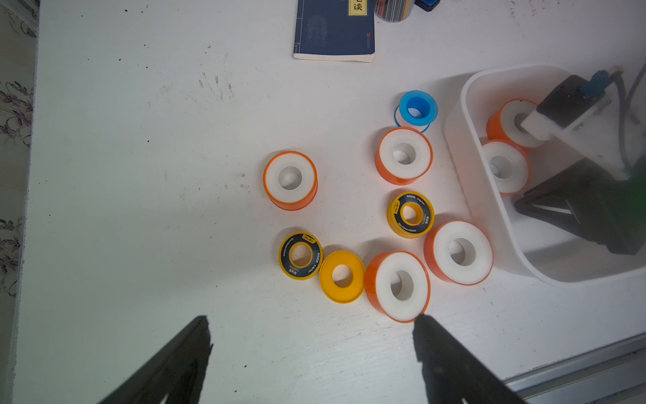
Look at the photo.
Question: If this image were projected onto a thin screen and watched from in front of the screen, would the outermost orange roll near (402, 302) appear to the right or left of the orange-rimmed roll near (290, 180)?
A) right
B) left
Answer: A

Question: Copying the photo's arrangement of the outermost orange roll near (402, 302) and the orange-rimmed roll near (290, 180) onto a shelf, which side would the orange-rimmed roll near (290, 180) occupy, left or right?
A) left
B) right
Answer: A

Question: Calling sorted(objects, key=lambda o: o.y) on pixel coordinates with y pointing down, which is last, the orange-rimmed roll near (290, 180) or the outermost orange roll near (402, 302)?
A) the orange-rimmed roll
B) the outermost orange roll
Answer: B

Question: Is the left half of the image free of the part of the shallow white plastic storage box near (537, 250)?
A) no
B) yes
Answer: B

